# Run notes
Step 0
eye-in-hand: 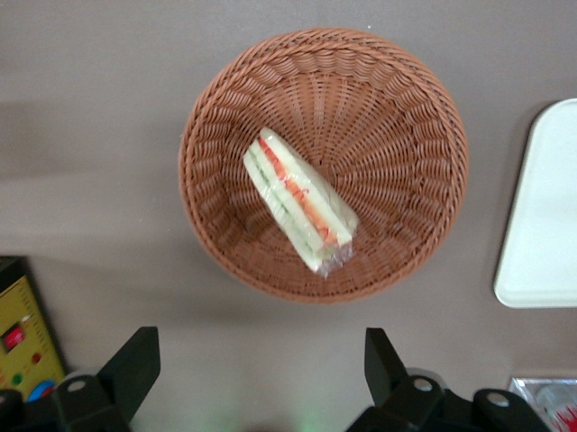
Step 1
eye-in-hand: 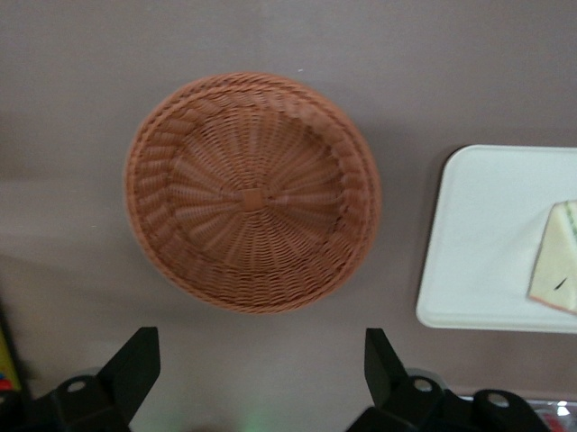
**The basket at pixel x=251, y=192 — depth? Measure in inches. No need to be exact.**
17 inches

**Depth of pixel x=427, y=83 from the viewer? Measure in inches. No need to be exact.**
15 inches

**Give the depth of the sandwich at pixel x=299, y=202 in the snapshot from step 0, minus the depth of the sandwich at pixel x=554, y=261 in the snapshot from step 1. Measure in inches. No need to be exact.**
-6 inches

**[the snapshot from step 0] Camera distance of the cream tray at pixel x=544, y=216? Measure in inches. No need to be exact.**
17 inches

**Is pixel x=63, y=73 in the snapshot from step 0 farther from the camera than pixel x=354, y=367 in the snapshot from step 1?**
no

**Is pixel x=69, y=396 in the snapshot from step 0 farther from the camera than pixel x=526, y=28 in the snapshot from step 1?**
no

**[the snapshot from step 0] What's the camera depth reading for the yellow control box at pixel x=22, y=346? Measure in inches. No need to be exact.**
18 inches

